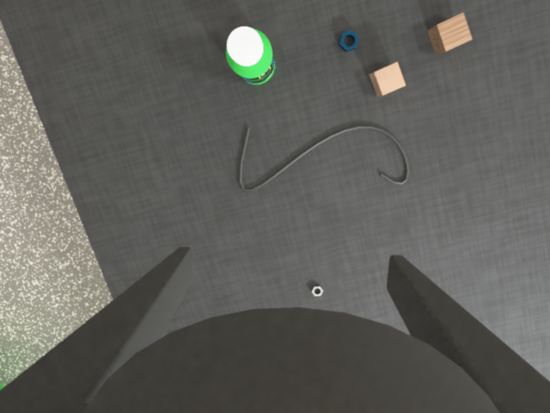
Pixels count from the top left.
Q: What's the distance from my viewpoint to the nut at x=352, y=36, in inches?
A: 18 in
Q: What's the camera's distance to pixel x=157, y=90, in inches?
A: 19 in
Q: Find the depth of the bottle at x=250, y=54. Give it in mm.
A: 339 mm
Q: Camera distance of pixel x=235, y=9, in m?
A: 0.45 m
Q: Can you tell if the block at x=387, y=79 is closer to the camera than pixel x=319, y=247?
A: yes
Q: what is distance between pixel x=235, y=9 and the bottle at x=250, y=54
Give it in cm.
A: 15 cm
